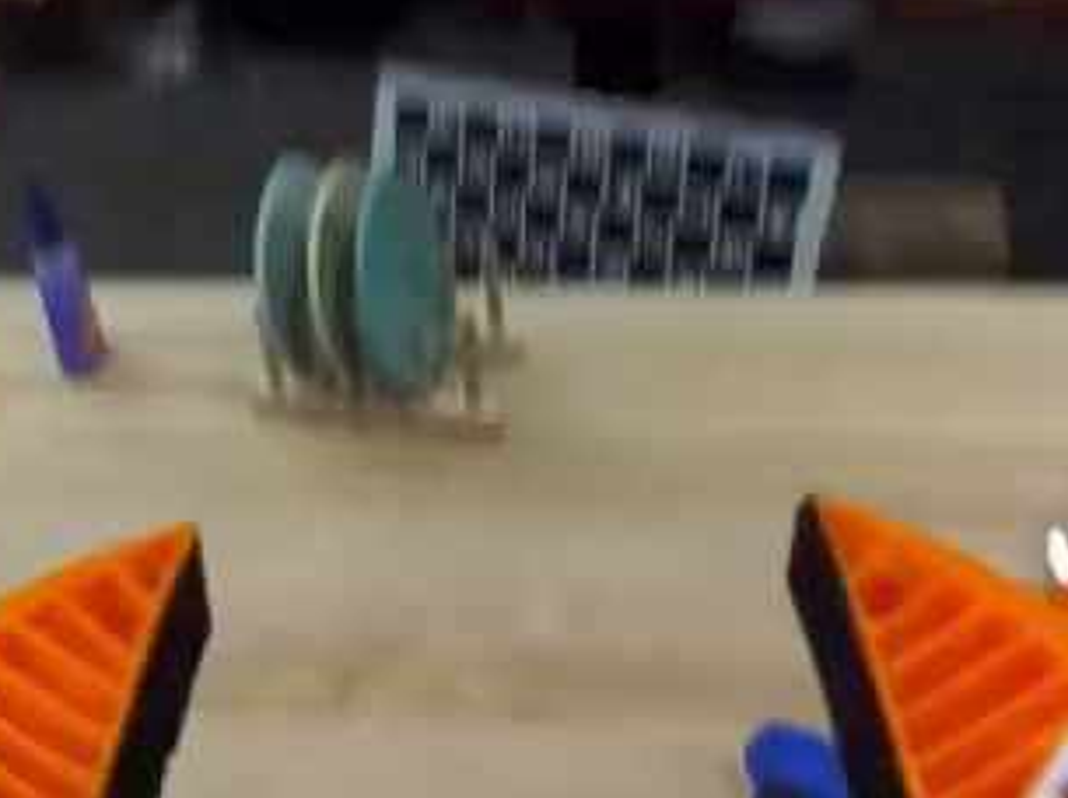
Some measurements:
Prompt: How long is the disc at pixel x=404, y=302, measured along its longest visible side? Report lengths in centimeters.
Response: 10.5 centimetres

Prompt: From the camera, how far is the disc at pixel x=404, y=302? Report lengths in centimeters.
Response: 60.7 centimetres

